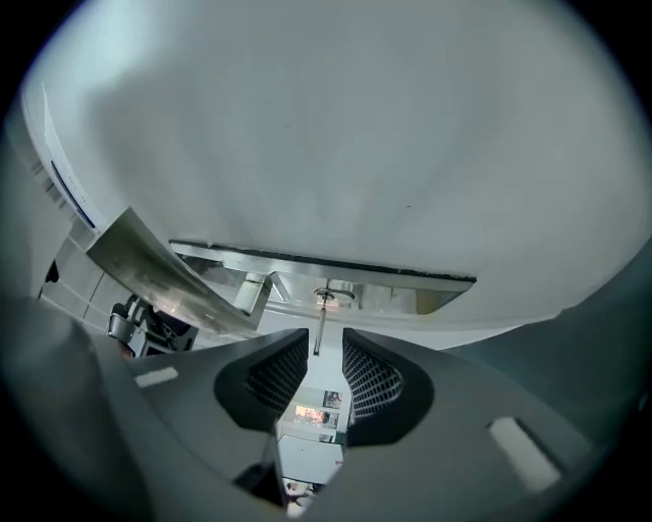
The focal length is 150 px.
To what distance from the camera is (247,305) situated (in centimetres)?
12.5

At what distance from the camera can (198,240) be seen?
0.425 feet

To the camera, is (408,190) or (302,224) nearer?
(408,190)

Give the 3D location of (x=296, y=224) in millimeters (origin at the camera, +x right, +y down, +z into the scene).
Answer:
(-20, -22, 100)

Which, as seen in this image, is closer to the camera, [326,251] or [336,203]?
[336,203]

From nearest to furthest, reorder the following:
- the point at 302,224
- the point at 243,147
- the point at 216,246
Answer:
the point at 243,147
the point at 302,224
the point at 216,246

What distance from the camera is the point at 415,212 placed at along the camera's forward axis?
79mm

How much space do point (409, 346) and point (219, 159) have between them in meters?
0.145

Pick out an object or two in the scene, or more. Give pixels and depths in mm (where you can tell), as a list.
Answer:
- steel door lever (168, 278)
- thin key (320, 331)
- keyhole (327, 296)
- white door (336, 144): 58 mm
- steel lock plate (408, 291)

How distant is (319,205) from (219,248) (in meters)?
0.108

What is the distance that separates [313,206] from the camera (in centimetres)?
8.7

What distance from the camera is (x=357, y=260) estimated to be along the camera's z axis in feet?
0.395

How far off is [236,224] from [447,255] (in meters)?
0.163

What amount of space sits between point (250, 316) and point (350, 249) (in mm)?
103

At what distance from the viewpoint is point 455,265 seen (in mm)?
107

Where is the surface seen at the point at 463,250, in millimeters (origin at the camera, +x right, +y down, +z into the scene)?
(102, -6, 93)

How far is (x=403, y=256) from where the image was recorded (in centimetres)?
10.9

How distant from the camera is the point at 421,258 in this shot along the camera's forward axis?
0.107m
